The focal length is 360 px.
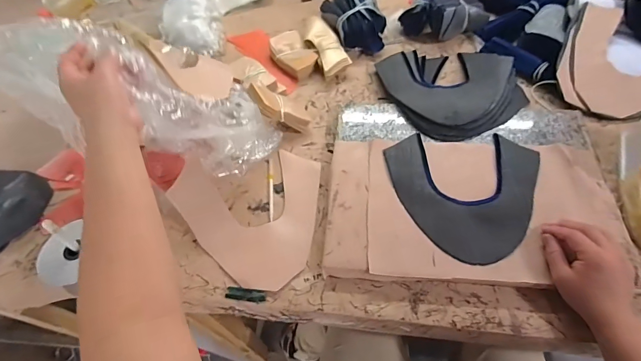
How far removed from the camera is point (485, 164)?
0.55 metres

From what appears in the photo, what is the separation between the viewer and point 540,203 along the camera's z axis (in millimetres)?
510

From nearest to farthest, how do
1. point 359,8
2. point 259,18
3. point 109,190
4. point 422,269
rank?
1. point 109,190
2. point 422,269
3. point 359,8
4. point 259,18

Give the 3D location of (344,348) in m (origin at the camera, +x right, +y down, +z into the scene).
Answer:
(0.040, 0.272, 0.589)

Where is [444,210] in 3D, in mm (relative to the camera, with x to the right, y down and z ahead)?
(173, 42, 508)

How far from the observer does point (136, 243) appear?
1.127 feet

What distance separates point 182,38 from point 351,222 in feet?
1.65

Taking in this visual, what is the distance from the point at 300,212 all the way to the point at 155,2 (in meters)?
0.67

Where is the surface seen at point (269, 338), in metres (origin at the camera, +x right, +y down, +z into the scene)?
(-0.150, 0.463, 1.068)

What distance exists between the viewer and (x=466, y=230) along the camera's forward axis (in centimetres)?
49.1

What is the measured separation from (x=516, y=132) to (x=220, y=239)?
49.1cm

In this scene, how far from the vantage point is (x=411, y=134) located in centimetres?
59.3

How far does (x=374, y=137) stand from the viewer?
1.945 ft

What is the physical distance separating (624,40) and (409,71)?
0.40 m

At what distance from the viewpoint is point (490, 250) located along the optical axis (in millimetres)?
473

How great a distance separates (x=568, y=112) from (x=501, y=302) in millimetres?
350

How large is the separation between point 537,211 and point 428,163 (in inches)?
6.37

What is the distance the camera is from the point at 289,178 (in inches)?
22.83

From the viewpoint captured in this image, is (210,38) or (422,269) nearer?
(422,269)

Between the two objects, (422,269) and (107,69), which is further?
(422,269)

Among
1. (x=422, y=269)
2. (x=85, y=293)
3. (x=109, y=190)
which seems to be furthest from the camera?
(x=422, y=269)

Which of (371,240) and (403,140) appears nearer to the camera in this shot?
(371,240)

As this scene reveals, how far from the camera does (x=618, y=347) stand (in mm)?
398
